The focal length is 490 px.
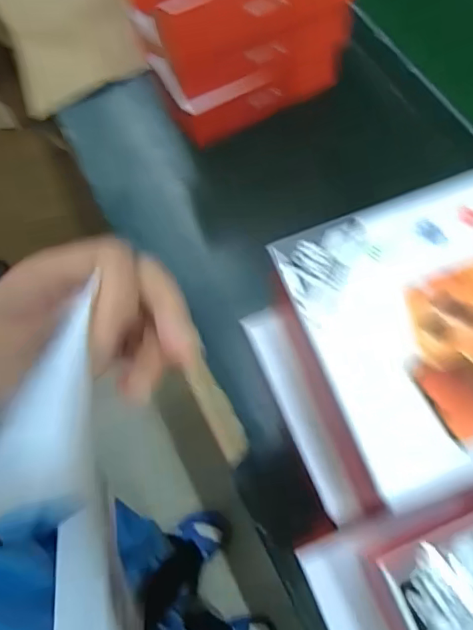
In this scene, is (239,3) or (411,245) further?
(239,3)

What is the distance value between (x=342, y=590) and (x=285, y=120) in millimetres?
529

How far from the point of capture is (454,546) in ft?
0.450

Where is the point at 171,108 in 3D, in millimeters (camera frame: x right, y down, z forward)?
(-67, -216, 507)

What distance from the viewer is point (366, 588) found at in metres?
0.189

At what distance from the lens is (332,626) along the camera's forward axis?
0.606 feet

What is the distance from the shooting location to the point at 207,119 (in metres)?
0.522

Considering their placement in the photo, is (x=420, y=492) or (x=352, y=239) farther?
(x=352, y=239)

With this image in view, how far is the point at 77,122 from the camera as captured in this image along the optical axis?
591 millimetres

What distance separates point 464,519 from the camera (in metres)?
0.139

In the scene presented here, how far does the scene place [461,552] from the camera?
0.447 feet

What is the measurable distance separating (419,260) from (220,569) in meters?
1.052

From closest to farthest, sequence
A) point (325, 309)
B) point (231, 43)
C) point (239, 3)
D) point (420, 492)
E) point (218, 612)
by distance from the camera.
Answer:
point (420, 492)
point (325, 309)
point (239, 3)
point (231, 43)
point (218, 612)

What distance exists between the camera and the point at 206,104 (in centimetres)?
50.7

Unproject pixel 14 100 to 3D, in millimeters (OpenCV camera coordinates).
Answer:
(-466, -455, 1039)

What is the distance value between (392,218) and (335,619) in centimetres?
14.9

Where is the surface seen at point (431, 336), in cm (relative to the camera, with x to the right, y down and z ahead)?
(6.3, 0.7, 15.7)

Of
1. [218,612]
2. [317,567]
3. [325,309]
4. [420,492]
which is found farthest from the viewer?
[218,612]

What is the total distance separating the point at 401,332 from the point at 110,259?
102 millimetres

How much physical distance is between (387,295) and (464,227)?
39mm

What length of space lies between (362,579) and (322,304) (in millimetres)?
108

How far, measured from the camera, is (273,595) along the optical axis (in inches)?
40.44
